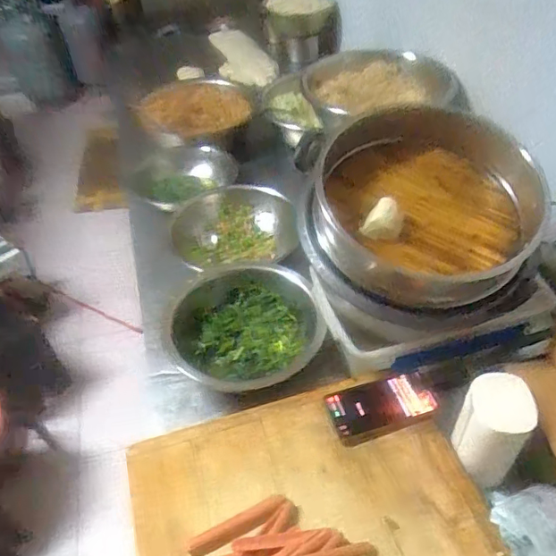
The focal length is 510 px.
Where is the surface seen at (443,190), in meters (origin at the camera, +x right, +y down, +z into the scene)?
(0.261, -0.137, 0.800)

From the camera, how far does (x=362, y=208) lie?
31.25 inches

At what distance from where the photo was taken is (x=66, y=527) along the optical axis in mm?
1544

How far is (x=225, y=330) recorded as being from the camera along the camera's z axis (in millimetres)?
924

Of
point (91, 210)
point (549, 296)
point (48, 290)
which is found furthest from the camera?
point (91, 210)

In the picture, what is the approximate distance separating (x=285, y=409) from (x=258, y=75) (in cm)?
167.1

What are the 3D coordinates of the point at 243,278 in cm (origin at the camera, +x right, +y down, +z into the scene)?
(-6.4, 0.1, 94.5)

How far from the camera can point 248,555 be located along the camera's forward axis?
1.968 feet

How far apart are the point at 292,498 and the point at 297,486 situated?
0.016 meters

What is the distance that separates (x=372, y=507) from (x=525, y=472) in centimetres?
22.4

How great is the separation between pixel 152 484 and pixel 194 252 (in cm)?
56.7

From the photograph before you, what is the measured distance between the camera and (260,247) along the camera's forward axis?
1.103 m

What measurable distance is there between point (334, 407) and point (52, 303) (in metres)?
1.606

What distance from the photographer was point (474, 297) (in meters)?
0.698

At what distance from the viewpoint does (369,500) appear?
26.42 inches

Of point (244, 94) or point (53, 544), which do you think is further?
point (53, 544)

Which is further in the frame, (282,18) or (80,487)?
(282,18)

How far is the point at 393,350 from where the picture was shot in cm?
78.0

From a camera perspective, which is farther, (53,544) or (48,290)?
(48,290)

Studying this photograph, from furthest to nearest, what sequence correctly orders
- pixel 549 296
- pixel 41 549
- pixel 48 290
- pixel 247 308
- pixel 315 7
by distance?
1. pixel 48 290
2. pixel 315 7
3. pixel 41 549
4. pixel 247 308
5. pixel 549 296

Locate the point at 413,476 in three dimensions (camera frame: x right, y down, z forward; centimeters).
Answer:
(18.4, 27.1, 69.1)

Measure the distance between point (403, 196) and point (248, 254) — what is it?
40.6 centimetres

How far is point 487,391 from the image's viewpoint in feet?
2.129
